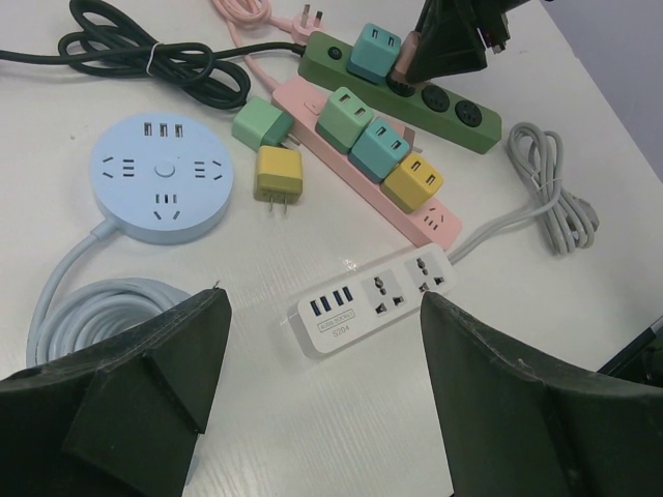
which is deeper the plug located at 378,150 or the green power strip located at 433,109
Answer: the green power strip
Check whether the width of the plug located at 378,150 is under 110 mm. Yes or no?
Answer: Yes.
